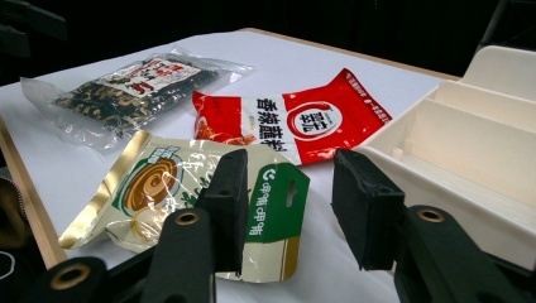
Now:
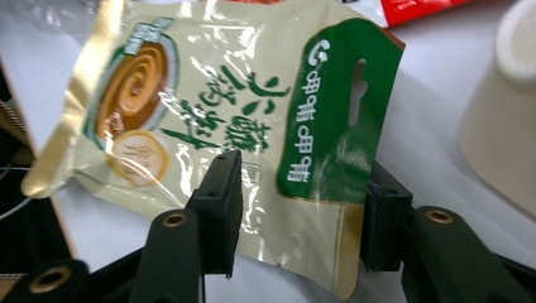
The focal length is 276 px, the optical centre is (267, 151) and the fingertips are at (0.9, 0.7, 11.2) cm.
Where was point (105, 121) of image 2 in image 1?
[132, 199]
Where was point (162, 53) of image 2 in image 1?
[173, 164]
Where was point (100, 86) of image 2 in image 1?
[128, 179]
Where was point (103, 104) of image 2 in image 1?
[130, 189]
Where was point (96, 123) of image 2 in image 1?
[124, 200]
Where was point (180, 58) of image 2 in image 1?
[184, 168]
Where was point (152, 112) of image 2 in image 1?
[164, 197]
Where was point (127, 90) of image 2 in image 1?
[149, 182]
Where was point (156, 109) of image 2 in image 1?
[167, 195]
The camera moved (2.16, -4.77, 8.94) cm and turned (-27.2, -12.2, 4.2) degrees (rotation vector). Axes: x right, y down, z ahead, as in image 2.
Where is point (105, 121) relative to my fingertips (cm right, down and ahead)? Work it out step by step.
In image 1: (132, 199)
Lens distortion: small
Corrected for the turn = (132, 199) rotated by (27.2, 12.2, -4.2) degrees = (196, 73)
Disparity in x = 196 - 105 = 91 px
Pixels from centre = 196 - 267 = -71 px
Depth = (focal length × move right - pixels from centre × move ahead) / disparity = (276 × 2.16 - (-71) × 8.94) / 91 = (596.16 - (-634.74)) / 91 = 1230.9 / 91 = 13.5 cm
Right of the camera = (x - centre x) × depth / focal length = (105 - 267) × 13.5 / 276 = -7.9 cm
Down from the camera = (y - centre y) × depth / focal length = (121 - 151) × 13.5 / 276 = -1.5 cm
Offset = (right, down, depth) - fingertips = (-7.9, -1.5, 13.5) - (0.9, 0.7, 11.2) = (-8.8, -2.2, 2.3) cm
Between the fingers? no
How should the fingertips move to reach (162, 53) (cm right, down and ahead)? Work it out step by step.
In image 1: (173, 164)
Lens distortion: small
Corrected for the turn = (173, 164) rotated by (27.2, 12.2, -4.2) degrees = (227, 33)
Disparity in x = 227 - 162 = 65 px
Pixels from centre = 227 - 267 = -40 px
Depth = (focal length × move right - pixels from centre × move ahead) / disparity = (276 × 2.16 - (-40) × 8.94) / 65 = (596.16 - (-357.6)) / 65 = 953.76 / 65 = 14.7 cm
Right of the camera = (x - centre x) × depth / focal length = (162 - 267) × 14.7 / 276 = -5.6 cm
Down from the camera = (y - centre y) × depth / focal length = (53 - 151) × 14.7 / 276 = -5.2 cm
Offset = (right, down, depth) - fingertips = (-5.6, -5.2, 14.7) - (0.9, 0.7, 11.2) = (-6.5, -5.9, 3.5) cm
Between the fingers? no
